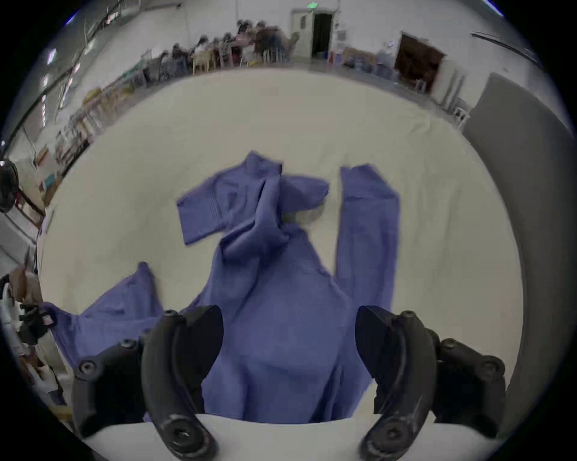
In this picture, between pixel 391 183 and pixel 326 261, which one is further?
pixel 391 183

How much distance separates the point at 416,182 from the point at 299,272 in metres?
0.280

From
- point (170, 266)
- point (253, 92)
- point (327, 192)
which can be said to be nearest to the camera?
point (170, 266)

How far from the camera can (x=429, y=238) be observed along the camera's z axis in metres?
0.204

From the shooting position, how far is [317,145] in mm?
282

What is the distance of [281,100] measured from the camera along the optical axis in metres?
0.382

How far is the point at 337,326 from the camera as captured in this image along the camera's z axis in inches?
5.89

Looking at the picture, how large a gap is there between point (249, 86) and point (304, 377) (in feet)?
2.464

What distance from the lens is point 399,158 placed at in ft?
0.944

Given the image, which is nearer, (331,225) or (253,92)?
(331,225)

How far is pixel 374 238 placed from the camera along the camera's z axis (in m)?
0.201

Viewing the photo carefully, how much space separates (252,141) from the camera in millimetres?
283

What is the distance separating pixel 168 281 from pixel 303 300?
0.523ft

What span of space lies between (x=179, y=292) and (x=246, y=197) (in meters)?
0.145

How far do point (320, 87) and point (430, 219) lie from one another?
56.9 centimetres

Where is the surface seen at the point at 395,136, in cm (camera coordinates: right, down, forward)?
(26.6, -23.5, 33.0)

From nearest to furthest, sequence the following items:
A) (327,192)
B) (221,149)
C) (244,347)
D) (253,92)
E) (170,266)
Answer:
(244,347) → (170,266) → (327,192) → (221,149) → (253,92)

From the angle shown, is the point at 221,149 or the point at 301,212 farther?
the point at 221,149

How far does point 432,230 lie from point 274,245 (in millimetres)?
247

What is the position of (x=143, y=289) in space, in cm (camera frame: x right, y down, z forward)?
(-17.6, 7.1, 15.1)

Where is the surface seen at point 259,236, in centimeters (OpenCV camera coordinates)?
(-2.9, 0.6, 17.3)

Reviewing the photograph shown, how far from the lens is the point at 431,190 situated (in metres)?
0.253

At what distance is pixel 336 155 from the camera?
27.2 centimetres
